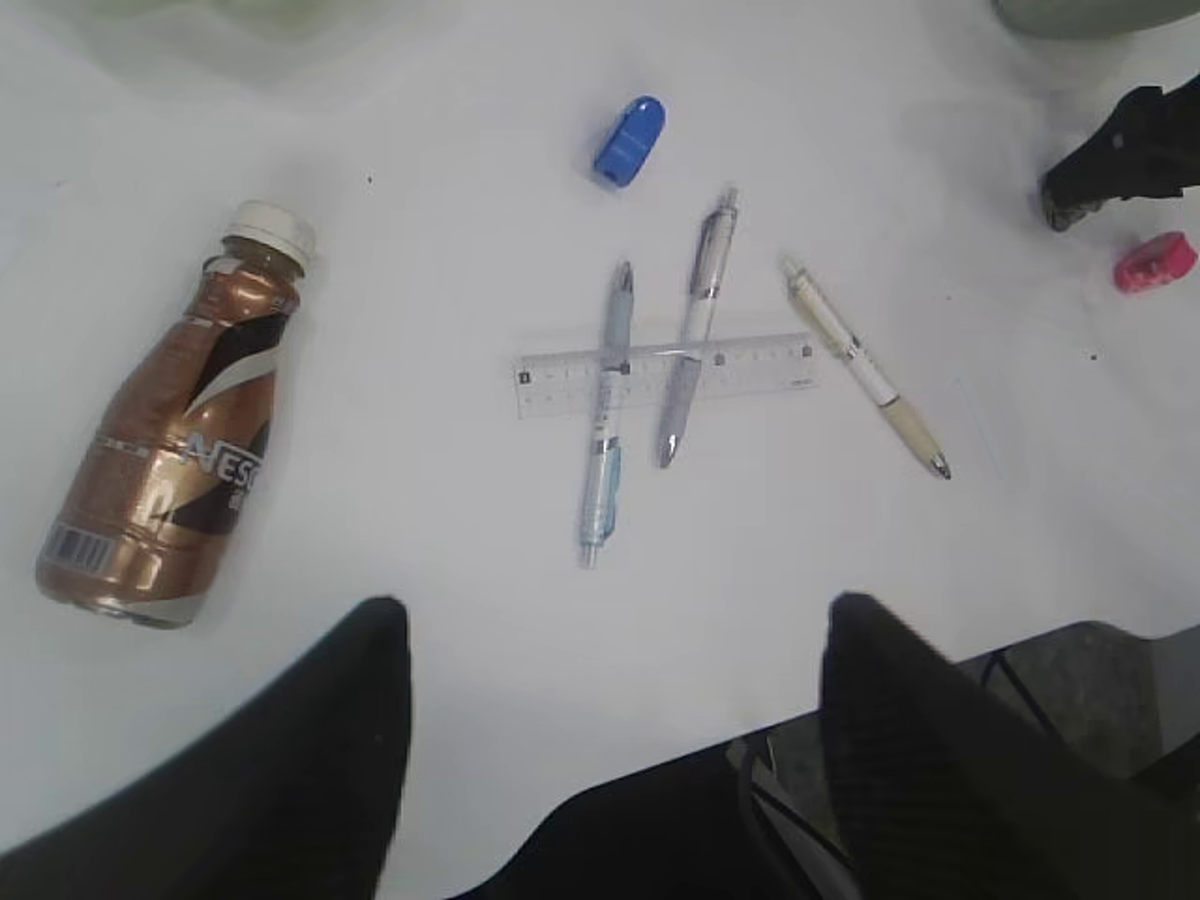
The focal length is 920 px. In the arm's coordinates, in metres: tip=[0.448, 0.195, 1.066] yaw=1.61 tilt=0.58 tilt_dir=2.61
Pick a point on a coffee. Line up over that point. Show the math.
Coffee: pixel (180, 450)
Where the gripper would land: (382, 562)
Gap right in the picture ≈ -0.076 m
Gap up in the picture ≈ 0.043 m
Picture right, in the arm's axes = (cos(yaw), sin(yaw)) = (cos(1.61), sin(1.61)) = (-0.039, 0.999)
Picture up, in the arm's axes = (-sin(yaw), cos(yaw)) = (-0.999, -0.039)
Move = gap right · picture right + gap up · picture up = -0.076 · (-0.039, 0.999) + 0.043 · (-0.999, -0.039) = (-0.040, -0.078) m
Goal = tip + move = (0.448, 0.195) + (-0.040, -0.078) = (0.408, 0.117) m
Length of the move = √((-0.040)² + (-0.078)²) = 0.088 m
Lined up before the move (within 0.02 m)? 0.088 ≥ 0.02, so no
